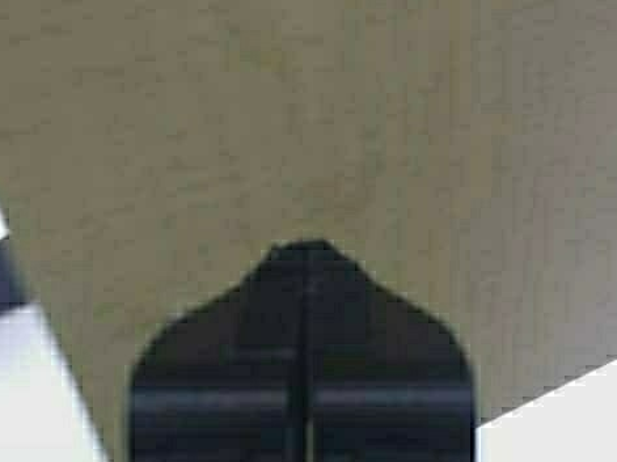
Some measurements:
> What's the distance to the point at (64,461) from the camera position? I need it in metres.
0.738 m
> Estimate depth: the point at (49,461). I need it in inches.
29.1 in
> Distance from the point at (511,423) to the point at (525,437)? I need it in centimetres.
1.7 cm
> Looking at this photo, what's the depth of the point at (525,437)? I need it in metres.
0.723 m
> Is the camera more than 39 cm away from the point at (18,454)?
yes
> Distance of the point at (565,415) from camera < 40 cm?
no
